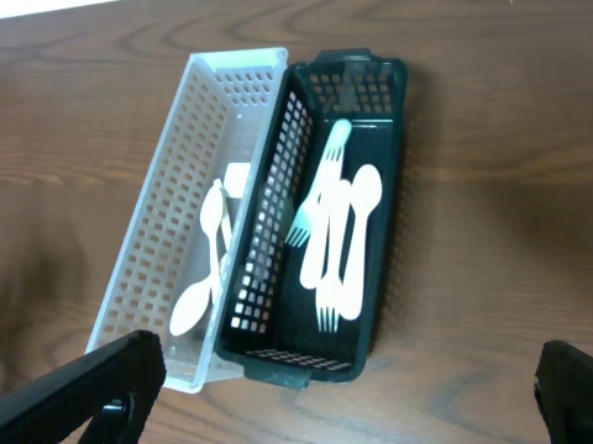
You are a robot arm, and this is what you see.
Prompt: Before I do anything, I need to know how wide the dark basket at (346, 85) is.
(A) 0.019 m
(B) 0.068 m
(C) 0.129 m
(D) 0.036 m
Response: (C)

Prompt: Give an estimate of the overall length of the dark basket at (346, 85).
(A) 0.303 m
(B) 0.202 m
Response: (A)

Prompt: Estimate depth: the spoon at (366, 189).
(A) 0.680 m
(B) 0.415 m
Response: (B)

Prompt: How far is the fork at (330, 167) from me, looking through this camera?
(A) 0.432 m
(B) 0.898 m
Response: (A)

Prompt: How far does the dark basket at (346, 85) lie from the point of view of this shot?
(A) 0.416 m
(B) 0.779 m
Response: (A)

